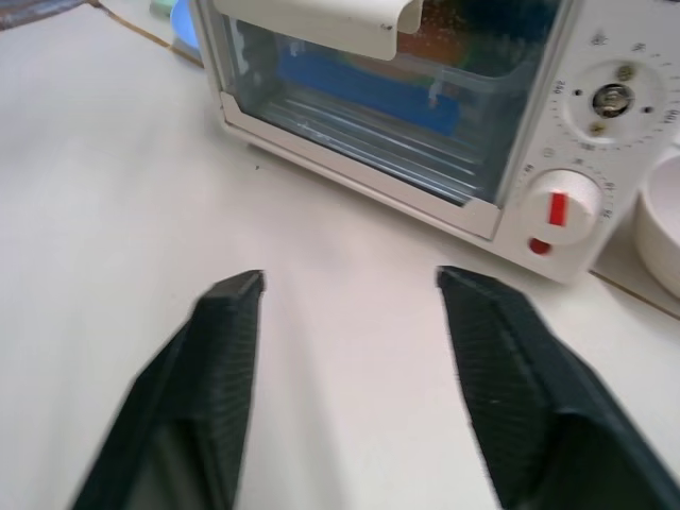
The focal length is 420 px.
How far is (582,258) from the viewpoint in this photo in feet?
0.762

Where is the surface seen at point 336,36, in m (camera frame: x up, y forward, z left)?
(0.111, 0.214, -0.001)

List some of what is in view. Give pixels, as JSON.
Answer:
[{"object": "food container", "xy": [366, 90]}]

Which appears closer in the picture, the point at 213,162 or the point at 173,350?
the point at 173,350

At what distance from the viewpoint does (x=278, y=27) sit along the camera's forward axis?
23.8 cm

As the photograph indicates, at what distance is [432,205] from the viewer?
0.283 m

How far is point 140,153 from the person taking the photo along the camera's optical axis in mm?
413

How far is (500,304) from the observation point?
7.4cm

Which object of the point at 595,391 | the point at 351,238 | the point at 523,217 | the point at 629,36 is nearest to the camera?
the point at 595,391

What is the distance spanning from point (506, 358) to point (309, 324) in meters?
0.211

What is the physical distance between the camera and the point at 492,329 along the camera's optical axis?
0.072 m

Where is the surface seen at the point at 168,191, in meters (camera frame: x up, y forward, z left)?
(0.055, 0.373, 0.147)

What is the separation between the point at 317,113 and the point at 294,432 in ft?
0.834

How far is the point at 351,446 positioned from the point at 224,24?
1.003 ft

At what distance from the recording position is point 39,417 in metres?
0.244

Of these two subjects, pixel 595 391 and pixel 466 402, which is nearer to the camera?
pixel 595 391

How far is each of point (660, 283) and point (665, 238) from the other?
0.163 ft

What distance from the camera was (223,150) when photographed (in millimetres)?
411
